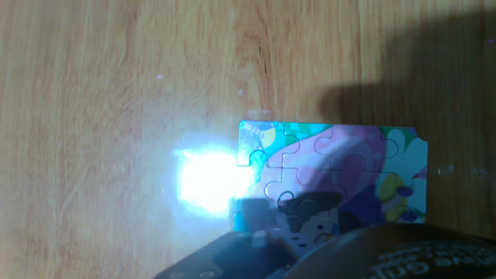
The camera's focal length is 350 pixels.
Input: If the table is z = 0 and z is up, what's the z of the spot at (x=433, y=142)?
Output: It's 0.0 cm up.
